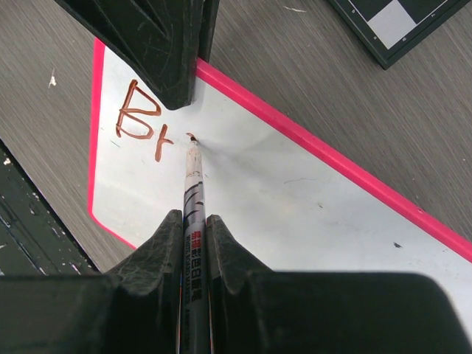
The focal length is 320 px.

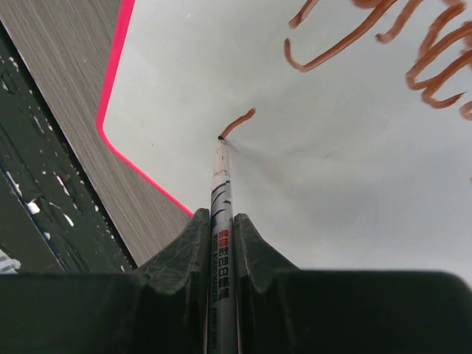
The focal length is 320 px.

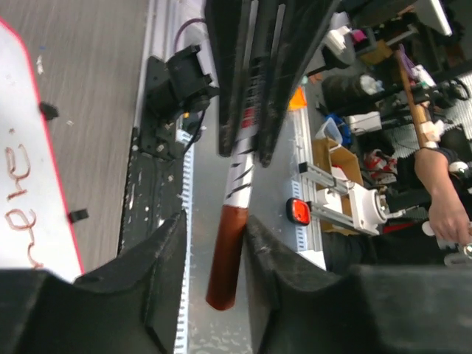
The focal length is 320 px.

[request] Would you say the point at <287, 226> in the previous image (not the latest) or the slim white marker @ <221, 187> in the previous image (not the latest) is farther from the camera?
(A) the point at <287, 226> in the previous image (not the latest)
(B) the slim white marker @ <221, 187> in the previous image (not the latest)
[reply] (A) the point at <287, 226> in the previous image (not the latest)
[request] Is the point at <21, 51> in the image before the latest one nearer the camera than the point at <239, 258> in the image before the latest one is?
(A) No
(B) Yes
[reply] (A) No
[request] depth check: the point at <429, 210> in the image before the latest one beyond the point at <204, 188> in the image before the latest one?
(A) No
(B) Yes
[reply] (A) No
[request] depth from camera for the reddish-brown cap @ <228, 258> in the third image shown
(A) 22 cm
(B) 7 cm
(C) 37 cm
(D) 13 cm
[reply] (D) 13 cm
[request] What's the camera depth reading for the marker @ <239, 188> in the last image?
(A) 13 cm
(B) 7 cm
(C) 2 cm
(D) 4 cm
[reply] (A) 13 cm
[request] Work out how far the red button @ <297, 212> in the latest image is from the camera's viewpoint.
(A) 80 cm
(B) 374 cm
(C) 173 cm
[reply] (A) 80 cm
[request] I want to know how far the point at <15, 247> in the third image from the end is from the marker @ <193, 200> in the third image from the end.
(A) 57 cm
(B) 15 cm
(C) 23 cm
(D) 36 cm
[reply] (D) 36 cm
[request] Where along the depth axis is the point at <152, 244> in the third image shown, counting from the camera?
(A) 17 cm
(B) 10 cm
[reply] (B) 10 cm
